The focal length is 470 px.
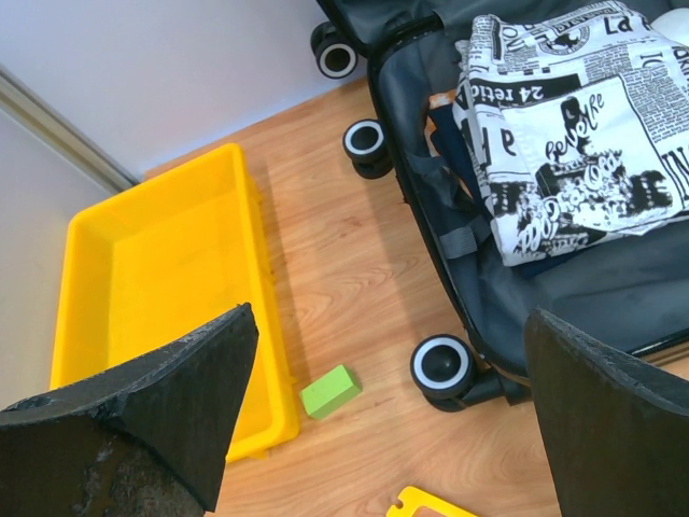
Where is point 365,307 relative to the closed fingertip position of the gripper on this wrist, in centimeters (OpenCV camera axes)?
(0.8, 3.2, 33.4)

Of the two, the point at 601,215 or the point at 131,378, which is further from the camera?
the point at 601,215

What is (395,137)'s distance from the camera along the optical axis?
43.1 centimetres

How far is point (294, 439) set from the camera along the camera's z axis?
0.442 metres

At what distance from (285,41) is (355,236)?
0.283 meters

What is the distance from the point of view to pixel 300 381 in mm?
469

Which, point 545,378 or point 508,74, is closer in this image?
point 545,378

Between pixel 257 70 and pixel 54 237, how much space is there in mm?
330

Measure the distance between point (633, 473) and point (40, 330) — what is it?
0.599 meters

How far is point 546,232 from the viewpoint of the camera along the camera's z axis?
1.121 ft

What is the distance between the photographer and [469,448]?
0.381 m

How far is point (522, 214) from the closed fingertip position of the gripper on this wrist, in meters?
0.241

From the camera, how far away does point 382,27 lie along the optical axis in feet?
1.740

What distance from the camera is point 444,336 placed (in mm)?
381

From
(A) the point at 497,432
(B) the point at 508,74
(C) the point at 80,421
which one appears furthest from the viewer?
(B) the point at 508,74

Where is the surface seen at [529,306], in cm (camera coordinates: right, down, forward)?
(16.4, 4.2, 39.6)

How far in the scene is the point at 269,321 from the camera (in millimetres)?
449

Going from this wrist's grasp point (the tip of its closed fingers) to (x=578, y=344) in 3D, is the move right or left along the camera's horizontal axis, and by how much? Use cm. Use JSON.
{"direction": "right", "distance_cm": 4.1}

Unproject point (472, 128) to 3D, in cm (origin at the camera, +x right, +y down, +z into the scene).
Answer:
(11.9, -12.1, 42.3)

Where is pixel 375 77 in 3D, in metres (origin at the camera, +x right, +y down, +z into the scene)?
(0.033, -0.190, 0.487)

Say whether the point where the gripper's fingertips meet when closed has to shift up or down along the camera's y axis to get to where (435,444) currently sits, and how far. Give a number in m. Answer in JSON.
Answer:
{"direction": "down", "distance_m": 0.142}

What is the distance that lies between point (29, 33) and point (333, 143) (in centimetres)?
36.2

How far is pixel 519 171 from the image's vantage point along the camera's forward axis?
0.372 m

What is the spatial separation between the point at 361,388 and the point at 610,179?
0.932 feet

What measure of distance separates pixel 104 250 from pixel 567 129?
58.2 centimetres

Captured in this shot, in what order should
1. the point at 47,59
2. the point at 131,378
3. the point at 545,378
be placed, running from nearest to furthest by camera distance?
the point at 131,378 → the point at 545,378 → the point at 47,59

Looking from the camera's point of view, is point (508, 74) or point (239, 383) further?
point (508, 74)
